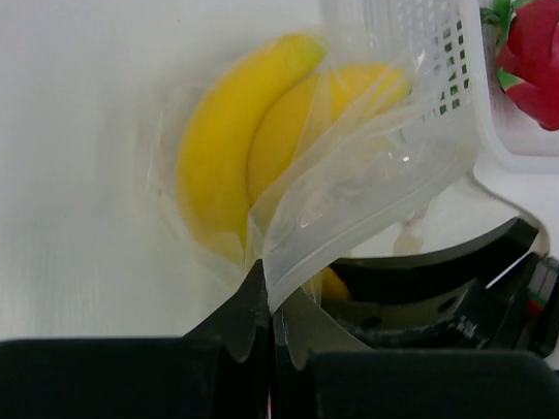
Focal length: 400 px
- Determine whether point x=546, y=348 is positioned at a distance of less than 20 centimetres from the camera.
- yes
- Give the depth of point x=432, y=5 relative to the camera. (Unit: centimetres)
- 30.3 centimetres
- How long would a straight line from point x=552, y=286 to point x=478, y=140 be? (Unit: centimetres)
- 15.3 centimetres
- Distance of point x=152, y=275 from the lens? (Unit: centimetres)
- 25.0 centimetres
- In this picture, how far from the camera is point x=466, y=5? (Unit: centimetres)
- 26.5 centimetres
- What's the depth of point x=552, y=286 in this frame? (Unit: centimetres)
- 13.9 centimetres
